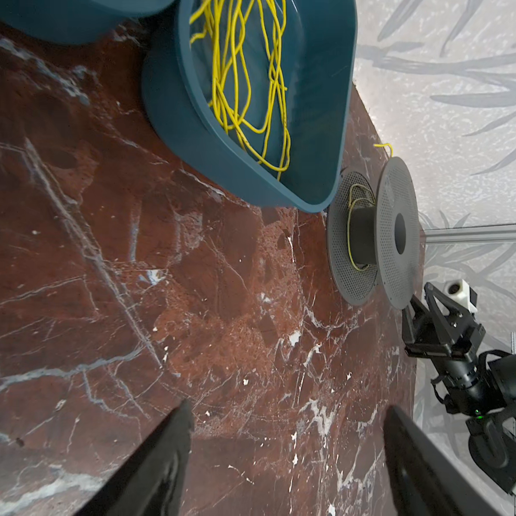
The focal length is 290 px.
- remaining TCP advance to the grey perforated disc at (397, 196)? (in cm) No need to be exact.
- Roughly 33 centimetres.
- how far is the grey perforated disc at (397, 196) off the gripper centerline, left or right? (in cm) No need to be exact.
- Best guess: 16 centimetres right.
